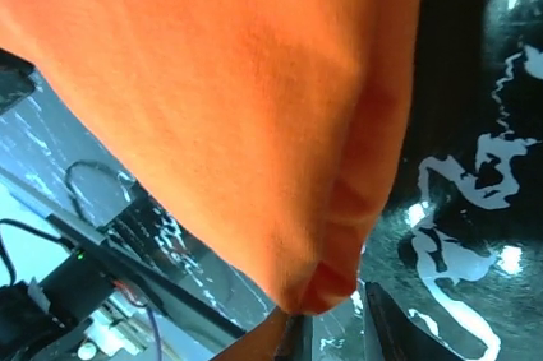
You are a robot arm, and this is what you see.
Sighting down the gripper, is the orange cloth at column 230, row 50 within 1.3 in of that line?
no
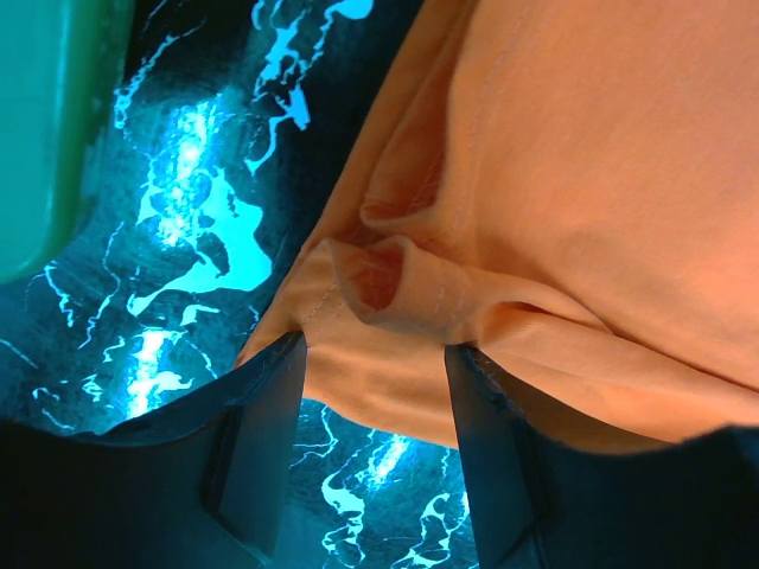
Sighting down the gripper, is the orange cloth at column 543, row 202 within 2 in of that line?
no
